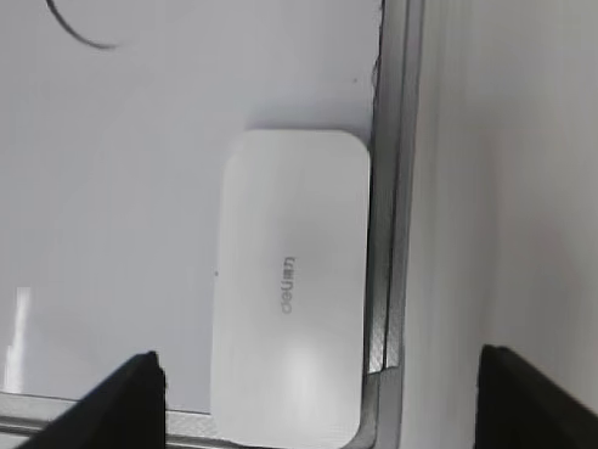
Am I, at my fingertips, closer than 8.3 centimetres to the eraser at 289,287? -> No.
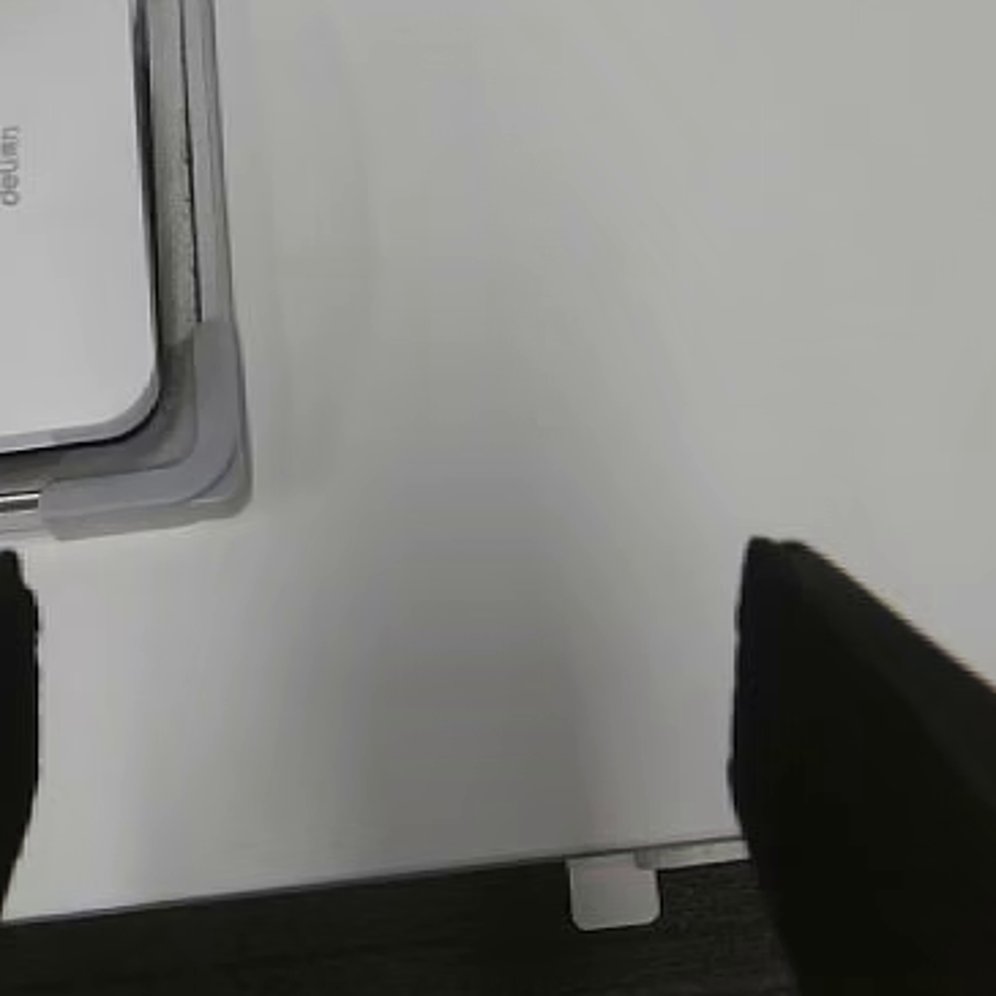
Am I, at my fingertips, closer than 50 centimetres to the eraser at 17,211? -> Yes.
